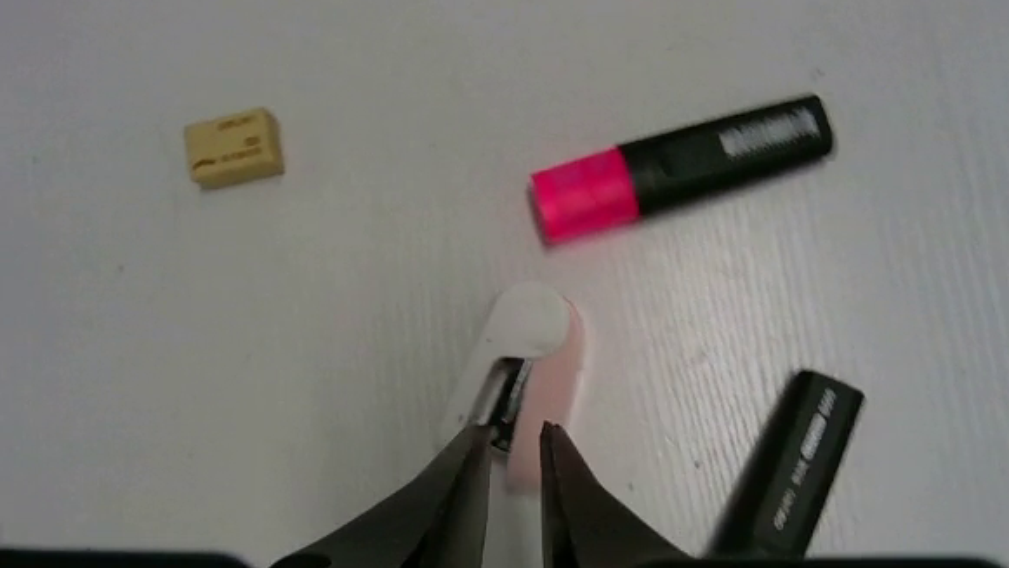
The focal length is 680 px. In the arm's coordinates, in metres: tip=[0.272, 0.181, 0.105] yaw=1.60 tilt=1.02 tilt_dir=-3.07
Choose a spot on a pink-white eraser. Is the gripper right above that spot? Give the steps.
Pink-white eraser: pixel (528, 358)
Where the gripper would land: (542, 446)
Gap right in the picture ≈ -0.003 m
Gap up in the picture ≈ 0.028 m
Picture right, in the arm's axes = (cos(yaw), sin(yaw)) = (cos(1.60), sin(1.60)) = (-0.029, 1.000)
Picture up, in the arm's axes = (-sin(yaw), cos(yaw)) = (-1.000, -0.029)
Move = gap right * picture right + gap up * picture up = -0.003 * (-0.029, 1.000) + 0.028 * (-1.000, -0.029) = (-0.028, -0.004) m
New position = tip + move = (0.272, 0.181) + (-0.028, -0.004) = (0.244, 0.177) m
Distance to move = sqrt((-0.028)^2 + (-0.004)^2) = 0.028 m
Lined up (within 0.02 m)? 0.028 >= 0.02, so no
